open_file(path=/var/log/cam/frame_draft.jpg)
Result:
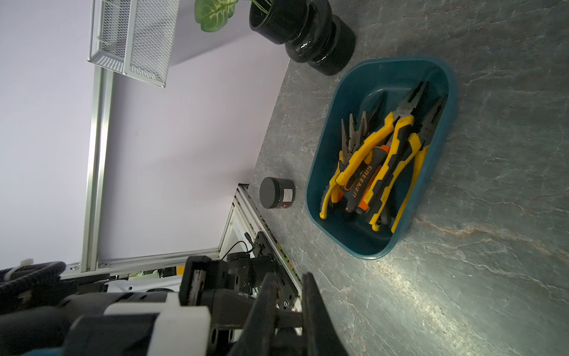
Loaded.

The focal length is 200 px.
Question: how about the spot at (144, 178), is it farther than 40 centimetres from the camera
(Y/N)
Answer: Y

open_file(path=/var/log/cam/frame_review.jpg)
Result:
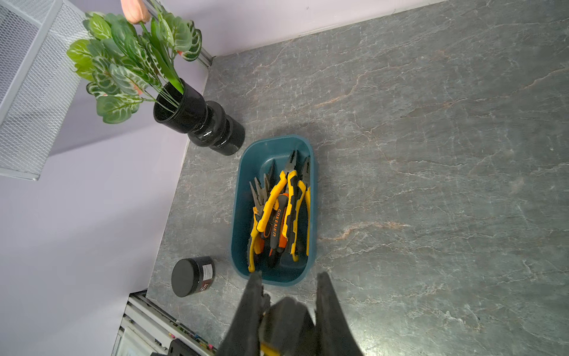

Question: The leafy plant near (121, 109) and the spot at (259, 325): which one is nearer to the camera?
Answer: the spot at (259, 325)

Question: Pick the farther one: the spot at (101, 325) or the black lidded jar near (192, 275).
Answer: the spot at (101, 325)

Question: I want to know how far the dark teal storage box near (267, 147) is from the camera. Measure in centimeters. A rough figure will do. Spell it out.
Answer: forty-two centimetres

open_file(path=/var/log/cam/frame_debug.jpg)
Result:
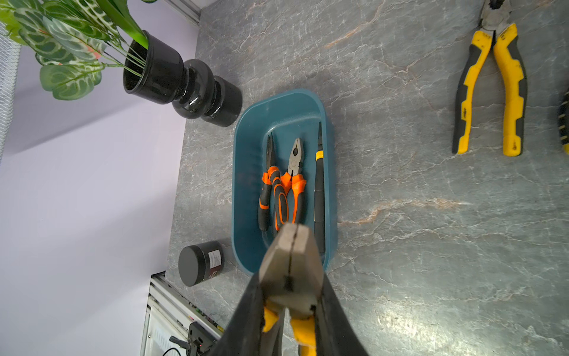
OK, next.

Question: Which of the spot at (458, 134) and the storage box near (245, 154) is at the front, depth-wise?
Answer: the spot at (458, 134)

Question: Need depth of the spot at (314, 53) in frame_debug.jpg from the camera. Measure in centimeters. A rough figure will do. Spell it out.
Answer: thirty-four centimetres

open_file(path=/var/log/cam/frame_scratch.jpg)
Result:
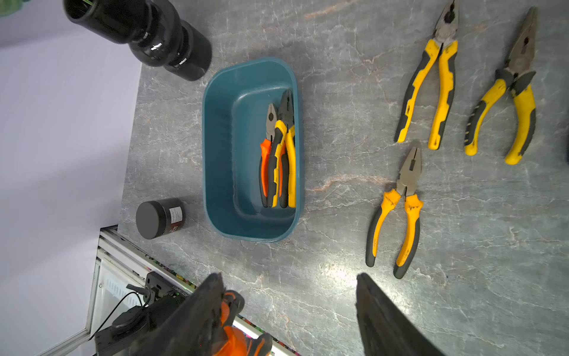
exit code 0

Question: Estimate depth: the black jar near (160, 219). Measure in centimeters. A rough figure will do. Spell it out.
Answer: thirty-eight centimetres

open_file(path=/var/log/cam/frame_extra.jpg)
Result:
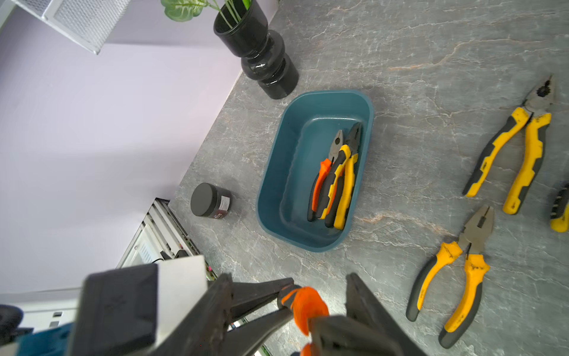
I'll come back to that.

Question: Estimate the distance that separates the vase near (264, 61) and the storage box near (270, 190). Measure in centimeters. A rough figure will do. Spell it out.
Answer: twenty-four centimetres

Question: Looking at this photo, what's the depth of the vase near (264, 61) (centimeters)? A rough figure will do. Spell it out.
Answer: thirty-nine centimetres

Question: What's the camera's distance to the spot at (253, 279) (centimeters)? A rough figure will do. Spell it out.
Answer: thirty-eight centimetres

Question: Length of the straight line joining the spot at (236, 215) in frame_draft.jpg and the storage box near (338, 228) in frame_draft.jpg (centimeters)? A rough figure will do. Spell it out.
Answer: forty-six centimetres

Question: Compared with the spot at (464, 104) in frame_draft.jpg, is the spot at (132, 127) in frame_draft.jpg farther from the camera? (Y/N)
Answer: Y

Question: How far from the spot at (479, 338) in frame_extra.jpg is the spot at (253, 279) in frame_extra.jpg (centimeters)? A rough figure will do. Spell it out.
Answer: thirty-two centimetres

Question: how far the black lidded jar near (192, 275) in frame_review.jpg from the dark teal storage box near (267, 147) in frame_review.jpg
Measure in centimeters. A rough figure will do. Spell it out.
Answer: twenty-nine centimetres

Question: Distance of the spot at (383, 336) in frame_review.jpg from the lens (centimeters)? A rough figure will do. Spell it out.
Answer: thirty centimetres

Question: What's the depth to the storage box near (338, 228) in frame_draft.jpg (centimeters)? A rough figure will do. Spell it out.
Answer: thirty-three centimetres

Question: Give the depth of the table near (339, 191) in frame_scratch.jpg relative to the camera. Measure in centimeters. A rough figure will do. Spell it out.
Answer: thirty-one centimetres

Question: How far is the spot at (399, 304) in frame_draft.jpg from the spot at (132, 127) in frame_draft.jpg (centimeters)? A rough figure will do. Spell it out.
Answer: sixty-five centimetres

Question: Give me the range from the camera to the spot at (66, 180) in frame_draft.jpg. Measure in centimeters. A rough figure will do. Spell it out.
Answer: forty-eight centimetres

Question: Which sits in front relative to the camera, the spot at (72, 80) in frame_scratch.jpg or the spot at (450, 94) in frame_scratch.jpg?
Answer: the spot at (450, 94) in frame_scratch.jpg

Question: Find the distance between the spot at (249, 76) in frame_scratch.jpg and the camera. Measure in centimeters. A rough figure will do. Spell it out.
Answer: thirty-three centimetres

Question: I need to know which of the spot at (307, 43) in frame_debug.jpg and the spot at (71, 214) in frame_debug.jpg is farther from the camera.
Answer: the spot at (71, 214) in frame_debug.jpg

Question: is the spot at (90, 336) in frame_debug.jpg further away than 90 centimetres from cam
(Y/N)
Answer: N

